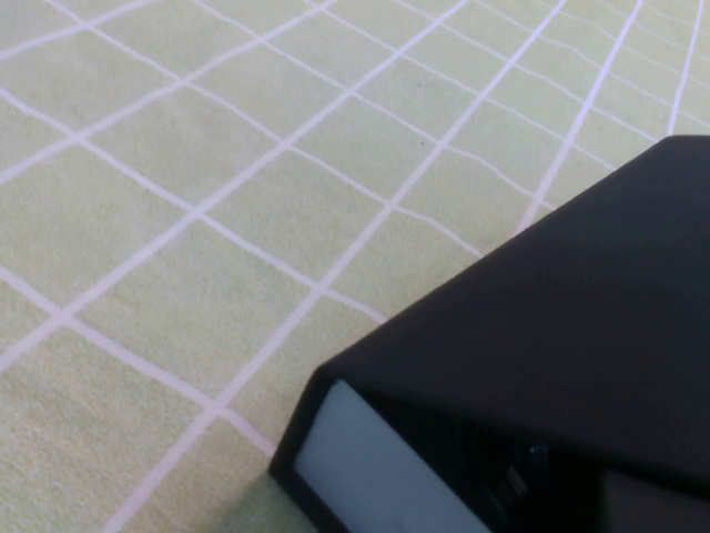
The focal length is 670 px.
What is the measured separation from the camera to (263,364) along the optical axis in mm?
153

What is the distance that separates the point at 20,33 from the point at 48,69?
0.02 m

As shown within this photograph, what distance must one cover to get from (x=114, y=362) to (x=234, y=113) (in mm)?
102

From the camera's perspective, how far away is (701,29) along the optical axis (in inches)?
17.30

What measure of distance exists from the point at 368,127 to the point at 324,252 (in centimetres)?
7.0

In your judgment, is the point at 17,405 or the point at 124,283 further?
the point at 124,283

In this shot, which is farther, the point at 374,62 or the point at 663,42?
the point at 663,42

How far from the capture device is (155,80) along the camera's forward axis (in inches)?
8.44

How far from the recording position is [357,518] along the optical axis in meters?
0.12

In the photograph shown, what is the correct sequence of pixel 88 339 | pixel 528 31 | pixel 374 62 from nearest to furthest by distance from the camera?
pixel 88 339, pixel 374 62, pixel 528 31

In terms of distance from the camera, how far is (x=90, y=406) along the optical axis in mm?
134

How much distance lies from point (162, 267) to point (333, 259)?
0.150 feet

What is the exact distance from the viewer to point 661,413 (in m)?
0.09

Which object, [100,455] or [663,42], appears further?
[663,42]

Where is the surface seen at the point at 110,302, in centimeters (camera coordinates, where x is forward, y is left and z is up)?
(15.2, 5.4, -0.6)

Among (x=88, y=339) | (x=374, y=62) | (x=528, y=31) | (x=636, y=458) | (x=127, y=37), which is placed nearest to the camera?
(x=636, y=458)

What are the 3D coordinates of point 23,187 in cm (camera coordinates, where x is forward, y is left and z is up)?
(16.7, 8.1, 2.2)

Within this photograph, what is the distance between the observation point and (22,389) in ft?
0.43

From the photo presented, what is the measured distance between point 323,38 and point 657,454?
0.735 feet

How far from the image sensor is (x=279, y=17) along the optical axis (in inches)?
10.60

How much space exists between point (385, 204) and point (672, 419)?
12.7 centimetres

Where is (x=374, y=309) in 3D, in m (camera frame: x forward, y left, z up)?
(0.175, -0.006, -0.009)

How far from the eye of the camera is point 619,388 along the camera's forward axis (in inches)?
4.01
